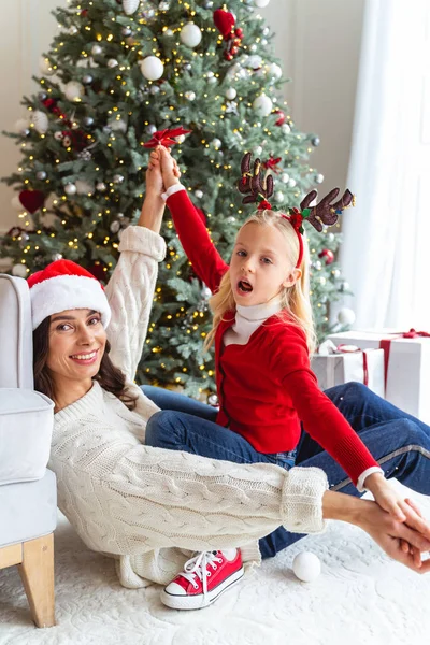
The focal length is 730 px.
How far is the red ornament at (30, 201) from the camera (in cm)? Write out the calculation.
Opposite edges: (18, 197), (45, 197)
Physical span ~ 12.3 cm
Span in pixels = 45 - 18 = 27 px
Depth = focal length * physical span / span in pixels = 730 * 12.3 / 27 = 332.6 cm
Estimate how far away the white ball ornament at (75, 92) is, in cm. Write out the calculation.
Opposite edges: (73, 81), (73, 101)
Physical span ~ 8.9 cm
Span in pixels = 101 - 81 = 20 px
Depth = focal length * physical span / span in pixels = 730 * 8.9 / 20 = 324.9 cm
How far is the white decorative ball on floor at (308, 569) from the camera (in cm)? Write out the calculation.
Opposite edges: (306, 551), (306, 583)
Physical span ~ 7.5 cm
Span in pixels = 583 - 551 = 32 px
Depth = focal length * physical span / span in pixels = 730 * 7.5 / 32 = 171.1 cm
